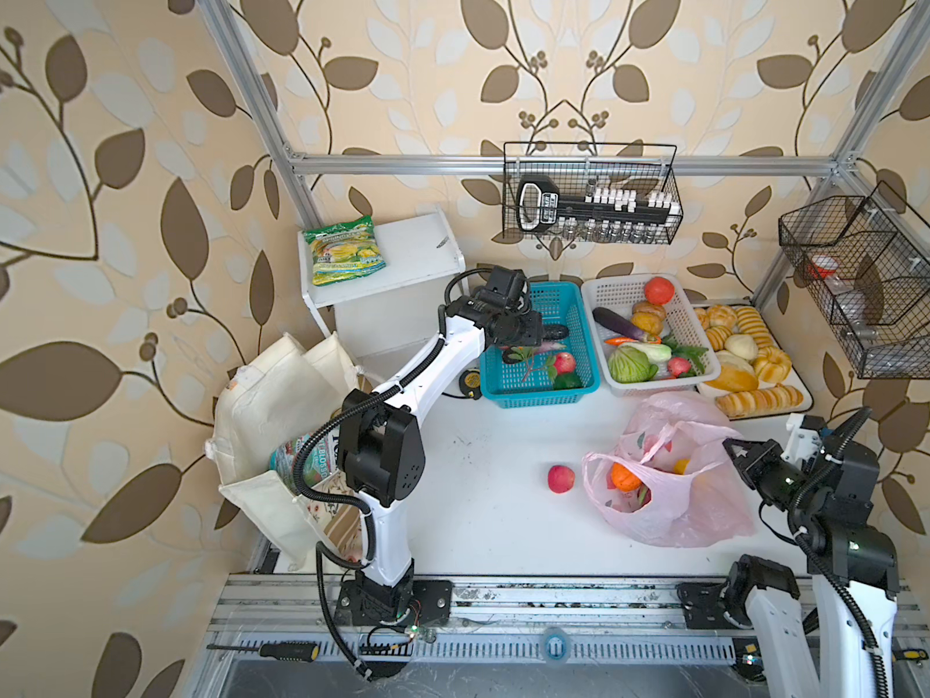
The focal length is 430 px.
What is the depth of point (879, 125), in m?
0.847
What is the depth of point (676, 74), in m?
0.811
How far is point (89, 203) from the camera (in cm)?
53.5
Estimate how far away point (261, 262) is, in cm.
87.8
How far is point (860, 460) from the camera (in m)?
0.509
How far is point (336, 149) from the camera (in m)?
0.923
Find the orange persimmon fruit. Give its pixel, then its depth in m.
(625, 483), 0.835 m
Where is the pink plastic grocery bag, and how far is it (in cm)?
(671, 479), 69.4 cm
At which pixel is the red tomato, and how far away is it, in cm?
(658, 289), 111.2 cm
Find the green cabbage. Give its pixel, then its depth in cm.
(625, 365), 97.7 cm
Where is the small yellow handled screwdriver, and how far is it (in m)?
(897, 654), 0.701 m
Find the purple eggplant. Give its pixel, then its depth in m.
(618, 324), 1.128 m
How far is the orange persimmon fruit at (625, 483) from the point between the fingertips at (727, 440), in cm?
21.2
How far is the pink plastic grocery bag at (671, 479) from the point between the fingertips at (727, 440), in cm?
12.7
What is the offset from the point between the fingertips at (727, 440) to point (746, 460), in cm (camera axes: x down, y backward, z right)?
0.7, 10.4, -2.1
